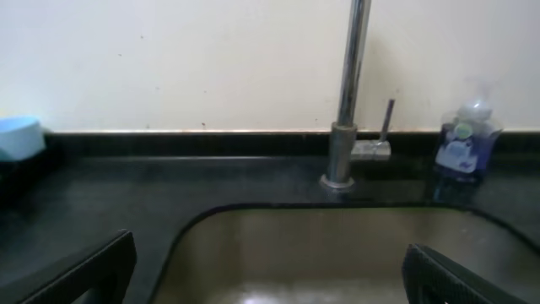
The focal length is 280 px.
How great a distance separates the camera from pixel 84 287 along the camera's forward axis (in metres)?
0.069

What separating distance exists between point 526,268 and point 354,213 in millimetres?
160

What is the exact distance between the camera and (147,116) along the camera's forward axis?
1.436 feet

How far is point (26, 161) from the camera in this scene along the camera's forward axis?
0.390 metres

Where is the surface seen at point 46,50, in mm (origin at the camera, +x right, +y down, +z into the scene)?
(-328, -154, 400)

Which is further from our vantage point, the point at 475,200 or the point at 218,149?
the point at 218,149

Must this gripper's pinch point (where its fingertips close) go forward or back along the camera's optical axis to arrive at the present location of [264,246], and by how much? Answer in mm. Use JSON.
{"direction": "forward", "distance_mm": 193}

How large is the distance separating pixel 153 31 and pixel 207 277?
1.083 feet

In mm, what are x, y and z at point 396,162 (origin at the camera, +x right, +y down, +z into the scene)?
(188, 11, 407)

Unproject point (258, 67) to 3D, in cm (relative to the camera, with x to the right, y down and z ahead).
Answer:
(-1.7, -12.6, 40.0)

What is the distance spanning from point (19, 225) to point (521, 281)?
1.703 ft

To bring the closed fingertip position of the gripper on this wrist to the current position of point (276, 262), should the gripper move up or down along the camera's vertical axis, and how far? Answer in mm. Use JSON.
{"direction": "down", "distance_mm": 77}

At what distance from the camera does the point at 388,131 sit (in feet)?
1.337

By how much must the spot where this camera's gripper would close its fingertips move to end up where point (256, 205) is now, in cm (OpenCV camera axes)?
(-1.7, 3.1, 23.0)

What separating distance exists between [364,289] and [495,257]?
14.0cm

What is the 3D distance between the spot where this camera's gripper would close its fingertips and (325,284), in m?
0.183

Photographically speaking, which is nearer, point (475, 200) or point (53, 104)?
point (475, 200)

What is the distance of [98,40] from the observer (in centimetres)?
39.2

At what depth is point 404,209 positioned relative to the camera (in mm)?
323

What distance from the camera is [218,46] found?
0.388 m

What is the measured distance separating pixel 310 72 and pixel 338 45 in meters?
0.053

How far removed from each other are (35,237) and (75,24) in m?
0.287

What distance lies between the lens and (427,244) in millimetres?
285

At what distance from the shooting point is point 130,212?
0.334 metres
